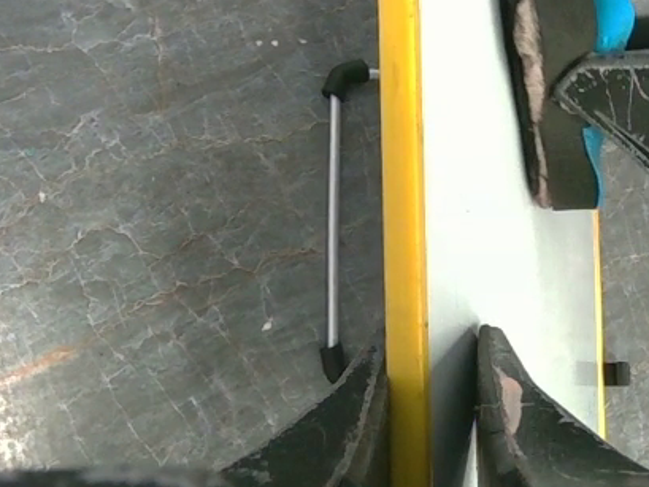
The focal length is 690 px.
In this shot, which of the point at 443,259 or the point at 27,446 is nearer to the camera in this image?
the point at 443,259

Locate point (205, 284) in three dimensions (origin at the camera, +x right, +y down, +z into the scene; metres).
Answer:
(-0.051, 0.018, 0.316)

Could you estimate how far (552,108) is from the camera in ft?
0.561

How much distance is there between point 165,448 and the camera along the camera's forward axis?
1.009ft

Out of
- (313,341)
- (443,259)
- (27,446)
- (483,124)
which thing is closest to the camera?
(443,259)

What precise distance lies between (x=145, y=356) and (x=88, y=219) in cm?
6.2

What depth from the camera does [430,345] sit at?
11.1cm

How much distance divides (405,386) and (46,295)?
0.227m

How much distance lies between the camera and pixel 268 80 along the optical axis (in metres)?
0.330

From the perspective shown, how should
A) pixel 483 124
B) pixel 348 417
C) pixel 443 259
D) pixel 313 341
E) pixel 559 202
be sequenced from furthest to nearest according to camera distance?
pixel 313 341 > pixel 559 202 > pixel 483 124 > pixel 443 259 > pixel 348 417

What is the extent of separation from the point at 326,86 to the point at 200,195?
79 millimetres

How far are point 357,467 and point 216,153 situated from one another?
10.05 inches

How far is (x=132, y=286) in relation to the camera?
0.308 m

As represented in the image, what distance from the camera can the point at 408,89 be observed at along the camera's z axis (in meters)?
0.112

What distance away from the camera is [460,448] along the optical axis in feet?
0.272

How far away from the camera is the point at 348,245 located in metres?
0.336

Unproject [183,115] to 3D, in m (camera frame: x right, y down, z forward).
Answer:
(-0.060, -0.056, 0.318)

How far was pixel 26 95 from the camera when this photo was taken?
11.86 inches

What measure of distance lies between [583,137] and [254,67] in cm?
19.0

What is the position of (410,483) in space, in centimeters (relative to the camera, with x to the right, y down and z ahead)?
(0.9, 2.5, 7.2)

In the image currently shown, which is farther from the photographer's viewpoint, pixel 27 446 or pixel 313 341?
pixel 313 341

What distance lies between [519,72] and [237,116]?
0.176 meters

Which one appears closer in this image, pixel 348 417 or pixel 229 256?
pixel 348 417
